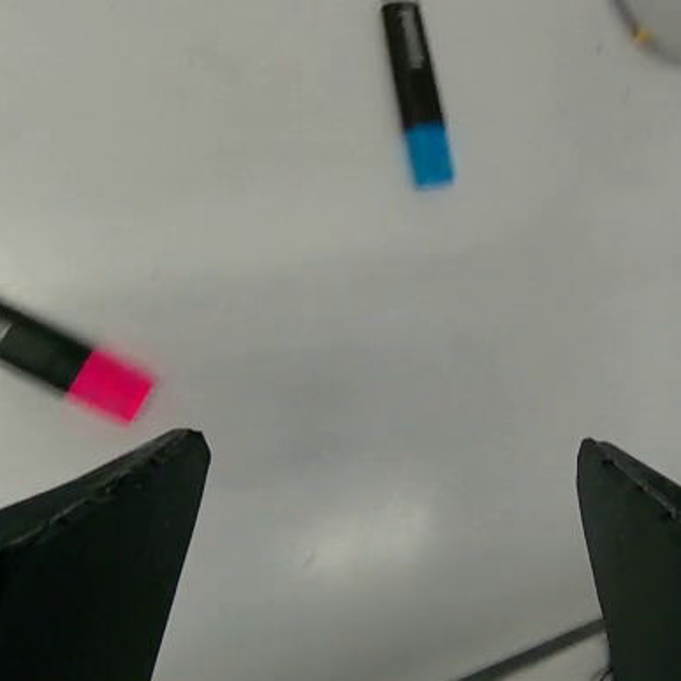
Q1. What lateral offset separates the pink-and-black highlighter at (88, 373) from the gripper's fingertips? No need to be exact.
A1. left by 0.15 m

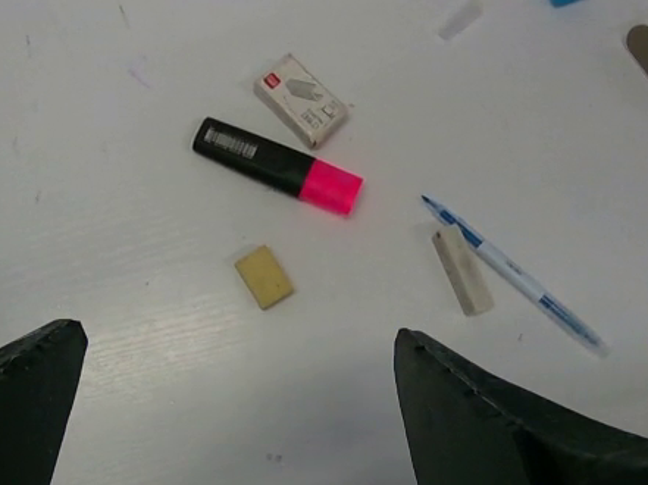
Q2. What lateral offset separates the blue pen at (488, 253) from the gripper's fingertips? No need to be exact.
A2. right by 0.15 m

